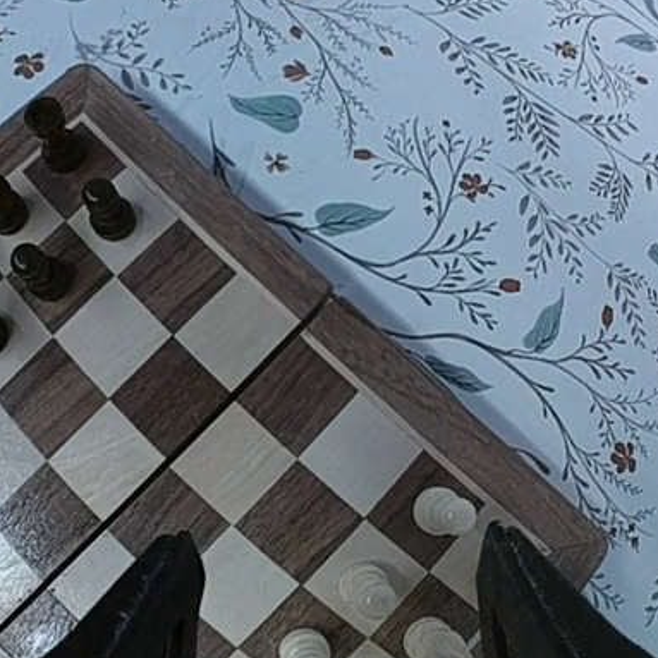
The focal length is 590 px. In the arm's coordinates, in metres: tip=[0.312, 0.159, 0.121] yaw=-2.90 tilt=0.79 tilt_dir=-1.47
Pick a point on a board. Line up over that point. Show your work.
Board: at (201, 392)
Spot straight below the gripper: (298, 515)
Gap right in the image ≈ -0.031 m
Gap up in the image ≈ 0.041 m
Image right, in the arm's axes = (cos(yaw), sin(yaw)) = (cos(-2.90), sin(-2.90)) = (-0.971, -0.239)
Image up, in the arm's axes = (-sin(yaw), cos(yaw)) = (0.239, -0.971)
Move = gap right × image right + gap up × image up = -0.031 × (-0.971, -0.239) + 0.041 × (0.239, -0.971) = (0.040, -0.032) m
Target = tip + move = (0.312, 0.159) + (0.040, -0.032) = (0.352, 0.127) m
Length of the move = √(0.040² + (-0.032)²) = 0.051 m
Lined up before the move (within 0.02 m)? 0.051 ≥ 0.02, so no
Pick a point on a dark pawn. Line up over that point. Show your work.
Dark pawn: at (60, 148)
Spot straight below the gripper: (298, 515)
Gap right in the image ≈ -0.087 m
Gap up in the image ≈ 0.123 m
Image right, in the arm's axes = (cos(yaw), sin(yaw)) = (cos(-2.90), sin(-2.90)) = (-0.971, -0.239)
Image up, in the arm's axes = (-sin(yaw), cos(yaw)) = (0.239, -0.971)
Move = gap right × image right + gap up × image up = -0.087 × (-0.971, -0.239) + 0.123 × (0.239, -0.971) = (0.114, -0.099) m
Target = tip + move = (0.312, 0.159) + (0.114, -0.099) = (0.426, 0.060) m
Length of the move = √(0.114² + (-0.099)²) = 0.151 m
Lined up before the move (within 0.02 m)? 0.151 ≥ 0.02, so no
